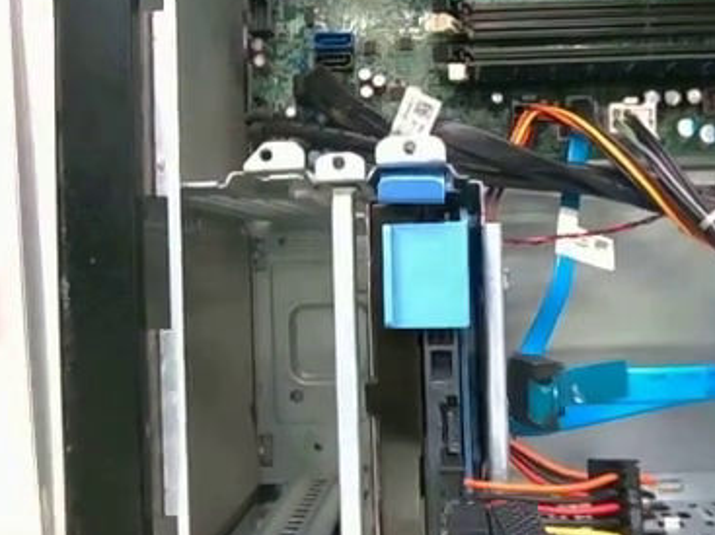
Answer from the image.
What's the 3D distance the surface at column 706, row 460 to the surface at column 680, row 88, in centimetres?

16.7 centimetres

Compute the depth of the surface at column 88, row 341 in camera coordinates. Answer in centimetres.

18.6 centimetres

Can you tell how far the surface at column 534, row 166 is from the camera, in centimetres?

26.7 centimetres

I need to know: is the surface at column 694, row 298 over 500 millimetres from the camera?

no

